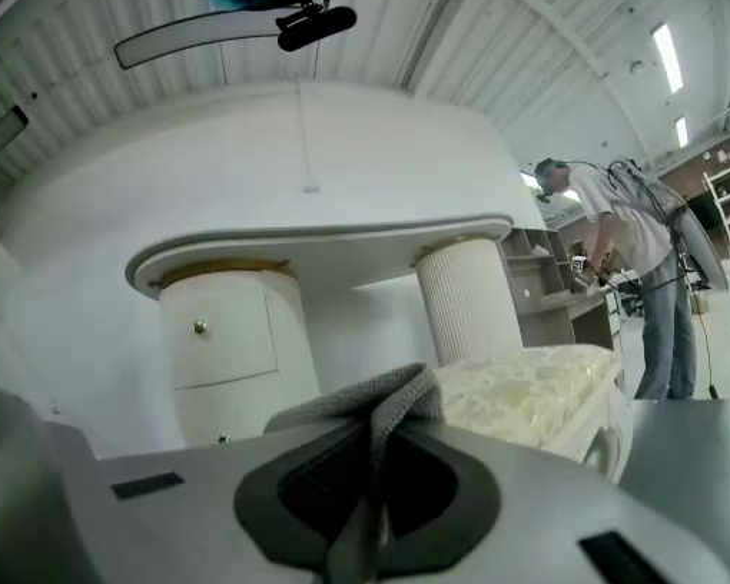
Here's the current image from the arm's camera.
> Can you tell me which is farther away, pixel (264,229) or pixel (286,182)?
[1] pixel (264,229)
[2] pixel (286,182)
2
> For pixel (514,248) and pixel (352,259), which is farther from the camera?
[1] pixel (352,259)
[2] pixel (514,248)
2
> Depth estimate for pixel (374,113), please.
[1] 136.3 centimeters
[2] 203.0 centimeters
1
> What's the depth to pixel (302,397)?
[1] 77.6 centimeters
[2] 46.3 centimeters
2
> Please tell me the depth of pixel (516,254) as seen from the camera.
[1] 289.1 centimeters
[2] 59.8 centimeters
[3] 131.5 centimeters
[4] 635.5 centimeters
3
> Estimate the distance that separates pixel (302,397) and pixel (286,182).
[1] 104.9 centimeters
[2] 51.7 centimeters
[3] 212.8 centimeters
1
